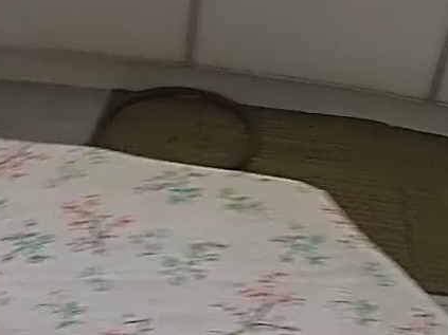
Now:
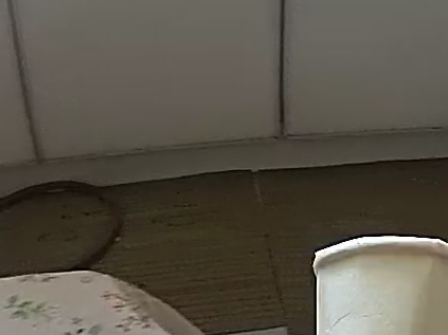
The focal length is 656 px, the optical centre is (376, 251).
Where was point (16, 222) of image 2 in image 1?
[146, 118]
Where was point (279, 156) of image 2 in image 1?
[416, 118]
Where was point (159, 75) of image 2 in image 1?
[332, 13]
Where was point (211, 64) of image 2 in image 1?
[384, 17]
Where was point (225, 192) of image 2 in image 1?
[361, 140]
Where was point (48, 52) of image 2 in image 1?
out of view
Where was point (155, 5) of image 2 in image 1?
out of view
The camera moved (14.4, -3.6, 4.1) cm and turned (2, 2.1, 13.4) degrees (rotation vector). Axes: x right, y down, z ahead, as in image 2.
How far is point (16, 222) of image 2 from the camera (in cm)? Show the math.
Same point in image 1: (146, 118)
Lens distortion: too large to triangulate
Depth ≈ 95.0 cm
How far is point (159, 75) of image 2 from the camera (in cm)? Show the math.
Same point in image 1: (332, 13)
Lens distortion: too large to triangulate
Depth ≈ 91.9 cm
